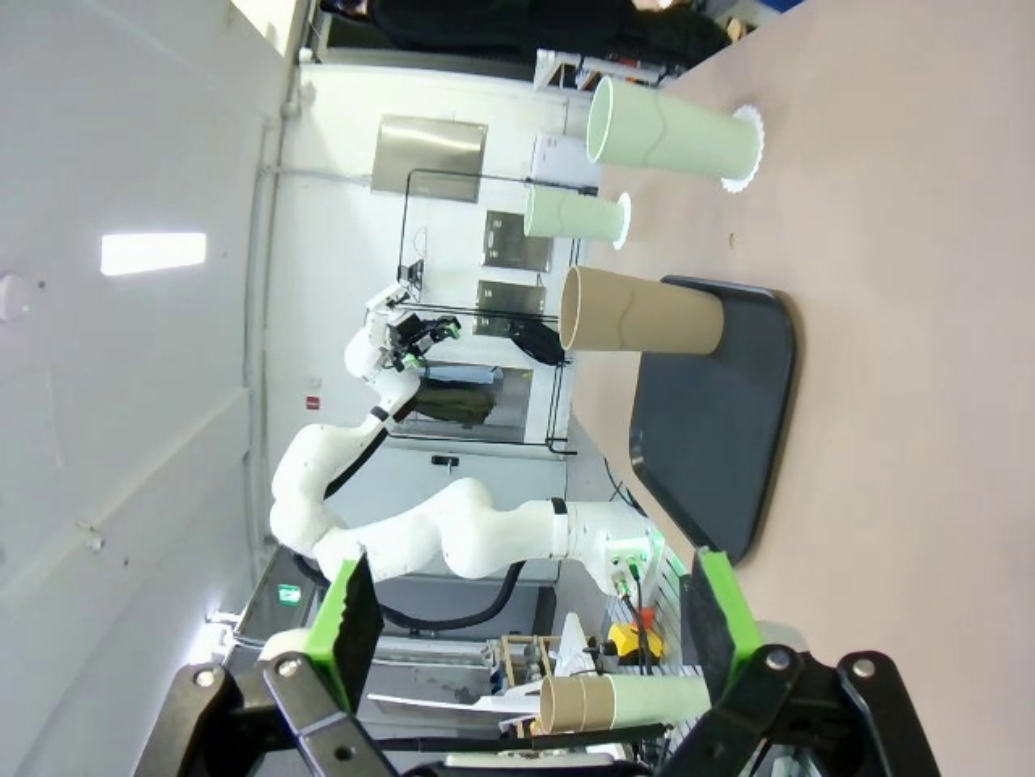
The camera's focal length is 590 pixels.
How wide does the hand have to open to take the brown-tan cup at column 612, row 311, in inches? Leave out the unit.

2.7

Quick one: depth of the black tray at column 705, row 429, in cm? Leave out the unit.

60.1

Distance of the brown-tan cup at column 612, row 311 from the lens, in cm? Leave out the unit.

54.6

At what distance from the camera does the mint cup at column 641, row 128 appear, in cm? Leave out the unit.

48.2

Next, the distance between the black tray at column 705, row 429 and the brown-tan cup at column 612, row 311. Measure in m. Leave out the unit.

0.168

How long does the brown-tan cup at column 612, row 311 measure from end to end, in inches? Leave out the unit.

6.7

